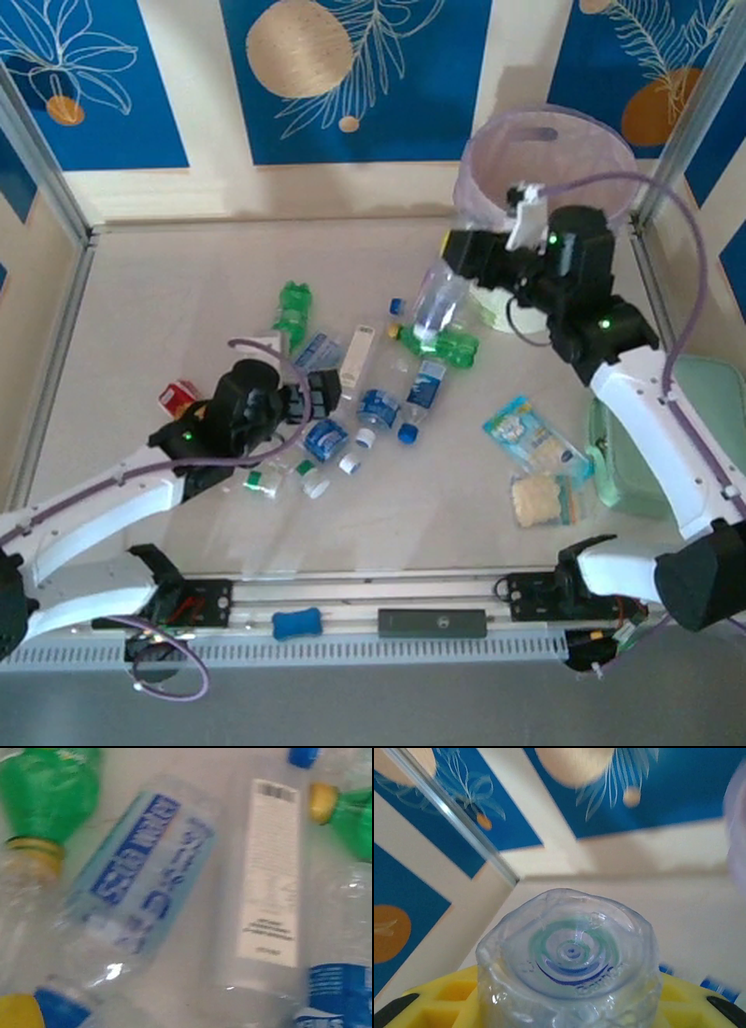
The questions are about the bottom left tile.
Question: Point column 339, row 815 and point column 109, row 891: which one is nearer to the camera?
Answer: point column 109, row 891

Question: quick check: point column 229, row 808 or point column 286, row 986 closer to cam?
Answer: point column 286, row 986

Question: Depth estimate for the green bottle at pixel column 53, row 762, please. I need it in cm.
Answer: 24.7 centimetres

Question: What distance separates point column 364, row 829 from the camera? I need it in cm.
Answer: 30.7 centimetres

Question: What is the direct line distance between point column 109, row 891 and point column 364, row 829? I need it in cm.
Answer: 20.0 centimetres

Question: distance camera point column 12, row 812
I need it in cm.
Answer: 25.0 centimetres

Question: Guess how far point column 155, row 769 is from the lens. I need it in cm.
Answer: 33.5 centimetres

